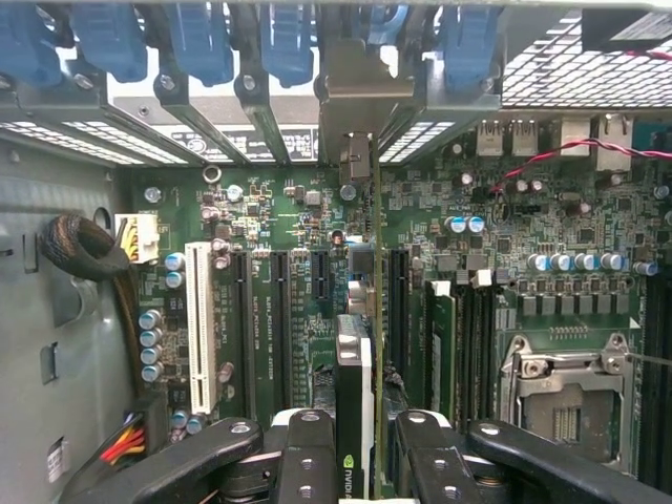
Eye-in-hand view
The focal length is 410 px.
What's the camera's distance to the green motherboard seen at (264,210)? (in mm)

Roughly 214mm.

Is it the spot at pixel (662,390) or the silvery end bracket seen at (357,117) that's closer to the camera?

The silvery end bracket seen at (357,117).

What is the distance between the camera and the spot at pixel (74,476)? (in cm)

Roughly 16.4cm.

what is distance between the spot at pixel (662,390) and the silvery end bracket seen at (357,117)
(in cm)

Roughly 23.8cm.

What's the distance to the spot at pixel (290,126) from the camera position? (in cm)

Roughly 13.4cm.

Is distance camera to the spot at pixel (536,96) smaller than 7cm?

No.

